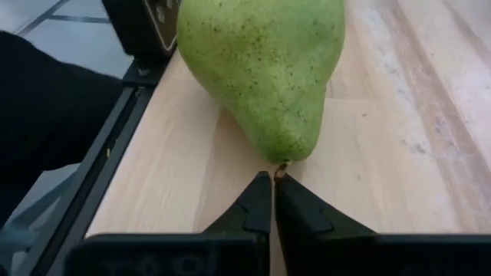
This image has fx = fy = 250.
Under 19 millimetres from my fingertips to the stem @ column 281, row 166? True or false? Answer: True
